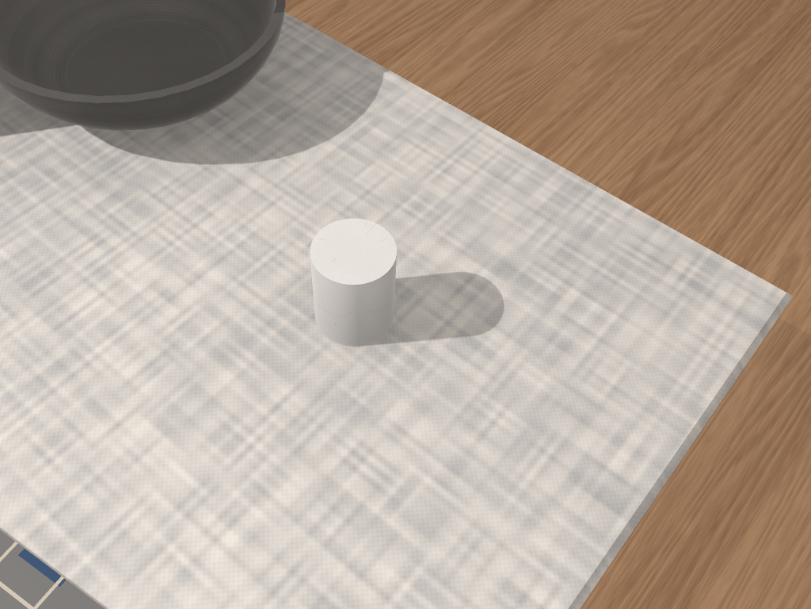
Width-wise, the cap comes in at 0.020 m.
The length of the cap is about 0.033 m.
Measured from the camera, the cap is 0.198 m away.
